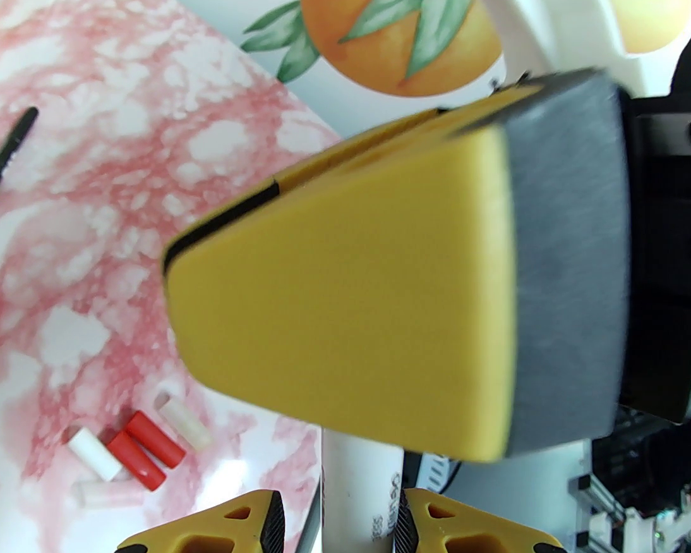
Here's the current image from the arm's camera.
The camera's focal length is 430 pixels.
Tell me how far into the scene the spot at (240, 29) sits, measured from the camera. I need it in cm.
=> Approximately 50.3 centimetres.
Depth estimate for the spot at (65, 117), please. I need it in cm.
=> Looks like 27.0 centimetres.
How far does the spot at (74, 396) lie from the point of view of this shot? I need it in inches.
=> 7.9 inches.
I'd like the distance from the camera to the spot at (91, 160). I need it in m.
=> It's about 0.275 metres away.
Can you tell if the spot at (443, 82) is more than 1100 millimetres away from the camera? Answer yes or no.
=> No.
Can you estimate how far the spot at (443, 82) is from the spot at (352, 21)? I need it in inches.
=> They're about 5.6 inches apart.
